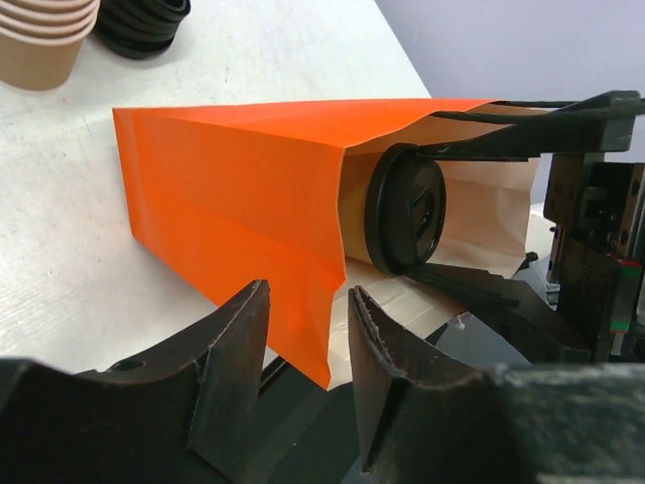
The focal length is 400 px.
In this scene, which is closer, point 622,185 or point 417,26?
point 622,185

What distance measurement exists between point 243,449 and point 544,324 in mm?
154

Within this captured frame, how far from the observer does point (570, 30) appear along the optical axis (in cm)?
60.2

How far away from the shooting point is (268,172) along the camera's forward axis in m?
0.162

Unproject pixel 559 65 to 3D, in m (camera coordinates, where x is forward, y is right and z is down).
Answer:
(0.632, 0.387, -0.293)

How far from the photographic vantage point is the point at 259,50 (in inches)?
20.02

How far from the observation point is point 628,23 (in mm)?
561

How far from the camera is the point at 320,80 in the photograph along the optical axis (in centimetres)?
56.3

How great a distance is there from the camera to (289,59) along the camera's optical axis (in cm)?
53.6

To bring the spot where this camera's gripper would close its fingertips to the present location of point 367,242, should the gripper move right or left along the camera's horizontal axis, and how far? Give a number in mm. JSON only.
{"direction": "right", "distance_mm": 35}

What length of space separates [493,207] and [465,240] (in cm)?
3.3

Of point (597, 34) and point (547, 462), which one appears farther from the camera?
point (597, 34)

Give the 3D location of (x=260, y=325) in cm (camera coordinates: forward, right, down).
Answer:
(13.0, -2.0, 2.6)

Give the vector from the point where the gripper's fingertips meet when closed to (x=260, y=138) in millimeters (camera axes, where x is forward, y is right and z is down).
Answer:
(12, -19, -61)

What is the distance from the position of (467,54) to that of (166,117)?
2.146 ft

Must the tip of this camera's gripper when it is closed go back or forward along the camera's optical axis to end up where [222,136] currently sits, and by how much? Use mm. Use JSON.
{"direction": "forward", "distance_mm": 34}

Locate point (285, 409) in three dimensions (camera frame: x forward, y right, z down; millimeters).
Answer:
(404, -36, 167)

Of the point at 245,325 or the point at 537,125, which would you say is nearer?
the point at 245,325

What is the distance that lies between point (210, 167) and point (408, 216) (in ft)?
0.413

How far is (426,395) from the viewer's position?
0.136 ft

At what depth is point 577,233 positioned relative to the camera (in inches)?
7.76

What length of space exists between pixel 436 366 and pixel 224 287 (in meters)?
0.168

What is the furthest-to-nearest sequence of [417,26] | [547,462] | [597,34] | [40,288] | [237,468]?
[417,26] > [597,34] > [40,288] > [237,468] > [547,462]

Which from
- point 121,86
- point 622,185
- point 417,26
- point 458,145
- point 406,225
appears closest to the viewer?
point 622,185

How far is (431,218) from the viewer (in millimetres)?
282

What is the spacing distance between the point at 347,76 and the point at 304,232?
1.689ft

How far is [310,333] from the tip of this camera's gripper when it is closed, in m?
0.023
